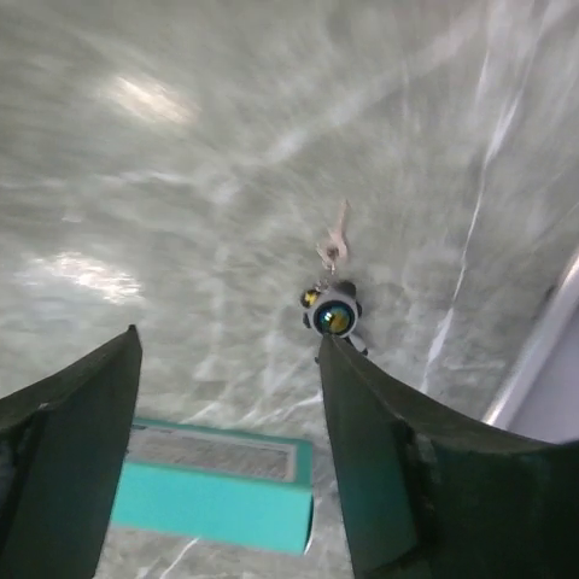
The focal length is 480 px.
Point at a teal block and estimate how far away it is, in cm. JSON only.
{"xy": [233, 487], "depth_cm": 24.7}
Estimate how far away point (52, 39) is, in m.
0.263
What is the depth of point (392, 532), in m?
0.078
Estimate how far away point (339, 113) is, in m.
0.250
